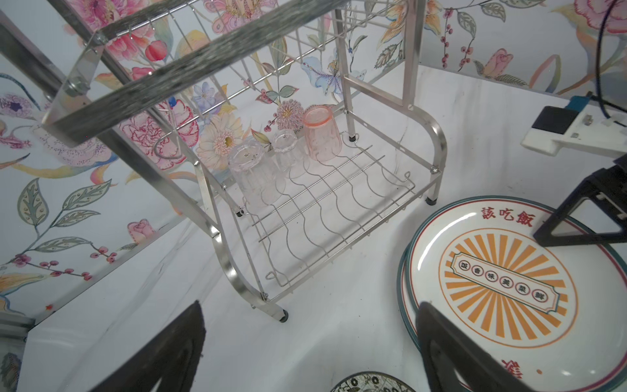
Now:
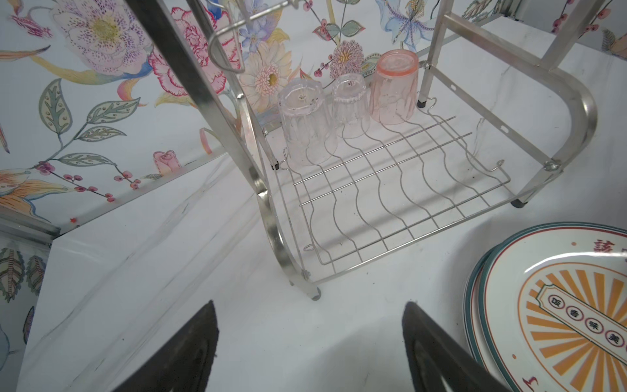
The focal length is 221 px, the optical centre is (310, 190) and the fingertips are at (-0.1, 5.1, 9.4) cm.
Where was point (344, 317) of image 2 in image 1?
[308, 330]
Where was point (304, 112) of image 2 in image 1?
[249, 166]
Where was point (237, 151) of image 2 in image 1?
[192, 209]
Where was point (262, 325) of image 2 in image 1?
[239, 357]
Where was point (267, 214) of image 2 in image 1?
[223, 253]
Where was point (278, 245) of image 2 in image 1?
[235, 277]
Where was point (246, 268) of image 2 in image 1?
[221, 309]
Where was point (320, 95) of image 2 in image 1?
[260, 150]
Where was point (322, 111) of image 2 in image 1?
[265, 162]
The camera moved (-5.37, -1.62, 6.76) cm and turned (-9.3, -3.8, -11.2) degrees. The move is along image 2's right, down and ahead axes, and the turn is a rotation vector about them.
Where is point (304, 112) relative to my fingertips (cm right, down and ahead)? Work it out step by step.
Same point in image 1: (249, 166)
Lens distortion: small
With the camera's turn undone = (249, 166) rotated by (9.3, 3.8, 11.2) degrees = (272, 119)
Shift in x = 272 - 304 = -32 px
Pixels from centre = 272 - 310 = -38 px
Depth = (focal length * move right - pixels from centre * move ahead) / shift = (221 * (-5.37) - (-38) * 6.76) / (-32) = (-1186.77 - (-256.88)) / (-32) = -929.89 / (-32) = 29.1 cm
Right of the camera ~ -0.7 cm
Down from the camera ~ -9.6 cm
From the fingertips = (right, down, depth) - fingertips = (-0.7, -9.6, 29.1) - (-0.1, 5.1, 9.4) = (-0.6, -14.7, 19.7) cm
Between the fingers? no
